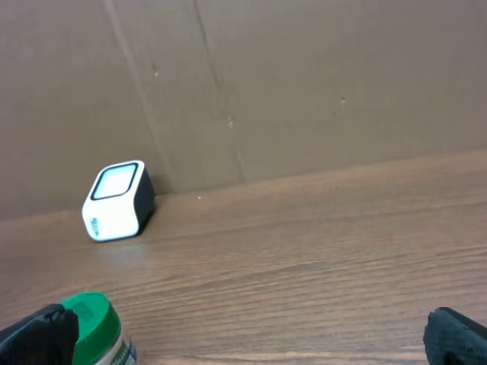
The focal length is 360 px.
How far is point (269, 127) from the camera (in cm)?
60.7
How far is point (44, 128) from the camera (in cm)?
68.4
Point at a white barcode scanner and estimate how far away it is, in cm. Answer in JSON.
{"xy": [119, 204], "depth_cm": 55.0}
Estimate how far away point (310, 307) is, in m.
0.35
